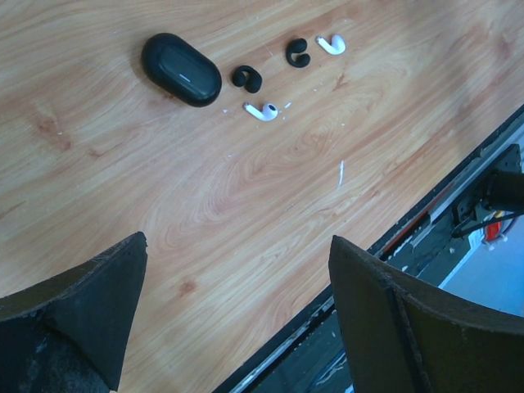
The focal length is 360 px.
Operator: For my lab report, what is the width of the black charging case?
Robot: 0.038 m.
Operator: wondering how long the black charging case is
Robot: 0.065 m.
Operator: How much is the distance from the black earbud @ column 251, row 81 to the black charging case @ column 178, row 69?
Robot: 0.075 m.
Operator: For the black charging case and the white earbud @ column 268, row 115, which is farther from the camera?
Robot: The white earbud.
